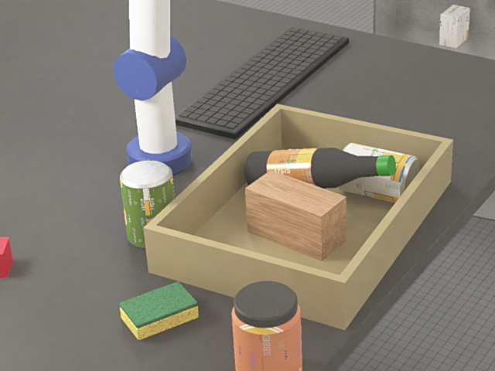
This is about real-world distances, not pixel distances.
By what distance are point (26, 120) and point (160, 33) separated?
0.416 metres

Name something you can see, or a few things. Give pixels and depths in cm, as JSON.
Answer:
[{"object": "keyboard", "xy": [260, 83], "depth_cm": 198.2}, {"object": "jar", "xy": [267, 328], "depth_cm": 124.0}]

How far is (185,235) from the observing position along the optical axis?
1462 mm

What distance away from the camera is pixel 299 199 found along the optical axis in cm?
152.2

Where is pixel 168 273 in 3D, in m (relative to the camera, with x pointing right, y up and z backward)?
(-0.110, -0.121, -1.503)

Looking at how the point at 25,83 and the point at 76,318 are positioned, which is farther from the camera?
the point at 25,83

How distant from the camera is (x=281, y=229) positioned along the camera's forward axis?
5.062ft

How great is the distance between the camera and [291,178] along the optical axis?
1.569 metres

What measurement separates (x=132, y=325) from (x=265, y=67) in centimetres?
77.4

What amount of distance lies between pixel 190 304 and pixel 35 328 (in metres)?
0.208

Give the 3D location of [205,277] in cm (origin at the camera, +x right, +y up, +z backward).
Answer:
(-5.7, -12.5, -147.2)

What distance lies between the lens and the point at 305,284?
138.8 cm

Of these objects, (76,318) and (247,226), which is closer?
(76,318)

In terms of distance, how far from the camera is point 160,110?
170.2cm

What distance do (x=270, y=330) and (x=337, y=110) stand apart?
74.3cm

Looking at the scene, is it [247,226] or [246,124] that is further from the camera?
[246,124]

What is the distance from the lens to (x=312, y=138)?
1762 millimetres

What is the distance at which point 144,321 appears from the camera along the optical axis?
1.388 meters
